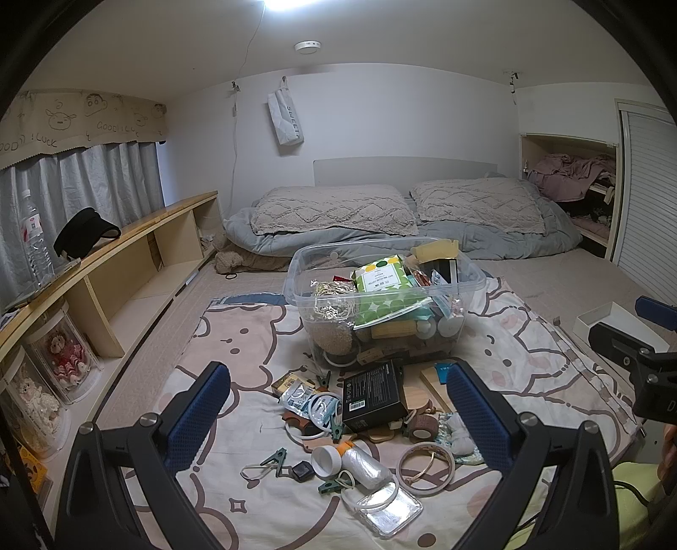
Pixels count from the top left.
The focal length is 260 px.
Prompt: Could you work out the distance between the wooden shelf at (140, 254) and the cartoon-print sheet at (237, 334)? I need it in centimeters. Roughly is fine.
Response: 73

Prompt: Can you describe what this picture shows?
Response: A low-ceilinged bedroom with pillows at the back, a clear bin full of odds and ends and loose items on a cartoon-print cloth, and dark gripper jaws in the foreground.

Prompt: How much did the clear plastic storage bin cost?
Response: I can't tell the bin's price from the photo.

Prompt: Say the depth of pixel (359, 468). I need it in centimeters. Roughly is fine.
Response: 30

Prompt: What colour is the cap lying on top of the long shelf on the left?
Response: Black

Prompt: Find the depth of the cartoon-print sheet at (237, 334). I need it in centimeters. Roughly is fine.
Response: 66

